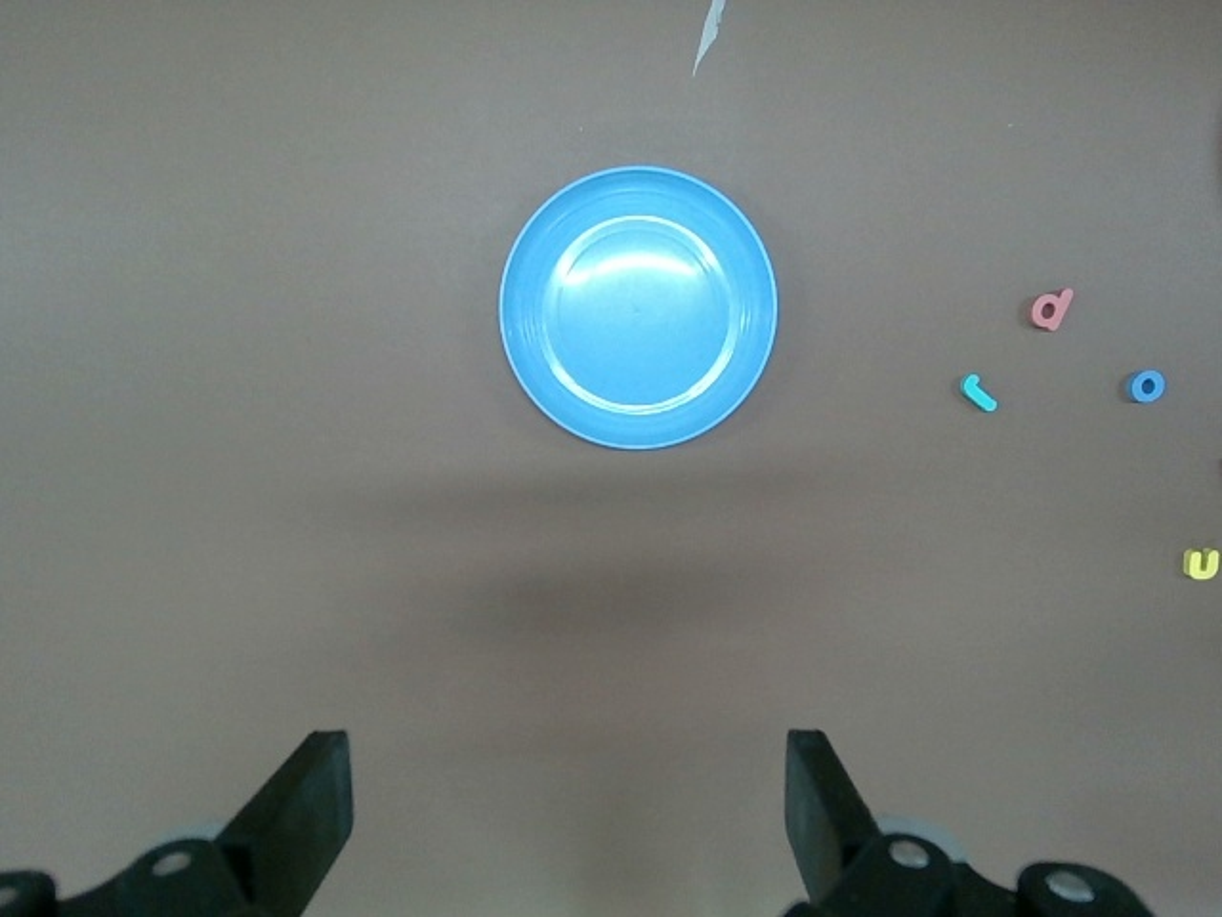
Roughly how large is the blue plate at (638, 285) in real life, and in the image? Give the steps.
True span ≈ 19.8 cm
Edges: (638, 167), (638, 447)
Span in the image = 447 − 167 = 280 px
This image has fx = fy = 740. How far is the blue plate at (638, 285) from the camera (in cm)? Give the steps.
Distance from the camera = focal length × true span ÷ span in the image = 740 × 19.8 ÷ 280 = 52.3 cm
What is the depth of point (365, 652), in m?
0.591
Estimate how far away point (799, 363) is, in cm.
55.8
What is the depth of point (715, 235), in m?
0.529
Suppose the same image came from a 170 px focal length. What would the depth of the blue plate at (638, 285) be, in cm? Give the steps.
Distance from the camera = focal length × true span ÷ span in the image = 170 × 19.8 ÷ 280 = 12.0 cm
